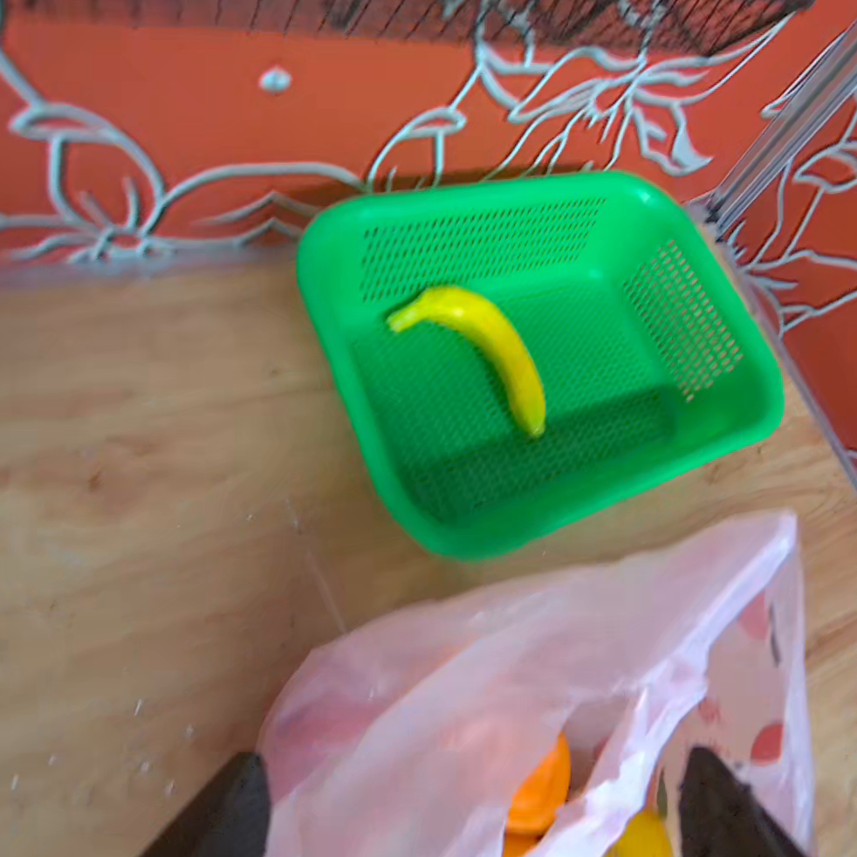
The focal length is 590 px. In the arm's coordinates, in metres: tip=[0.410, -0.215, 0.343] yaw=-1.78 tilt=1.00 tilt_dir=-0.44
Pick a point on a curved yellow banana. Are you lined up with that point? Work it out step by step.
Curved yellow banana: pixel (489, 340)
Going straight down, the gripper lands at: (298, 784)
Error right in the picture ≈ 0.119 m
Error up in the picture ≈ 0.317 m
Picture right, in the arm's axes = (cos(yaw), sin(yaw)) = (cos(-1.78), sin(-1.78)) = (-0.208, -0.978)
Picture up, in the arm's axes = (-sin(yaw), cos(yaw)) = (0.978, -0.208)
Move = error right × picture right + error up × picture up = 0.119 × (-0.208, -0.978) + 0.317 × (0.978, -0.208) = (0.285, -0.182) m
Goal = tip + move = (0.410, -0.215) + (0.285, -0.182) = (0.695, -0.397) m
Distance to move = √(0.285² + (-0.182)²) = 0.338 m
Lined up (within 0.02 m)? 0.338 ≥ 0.02, so no
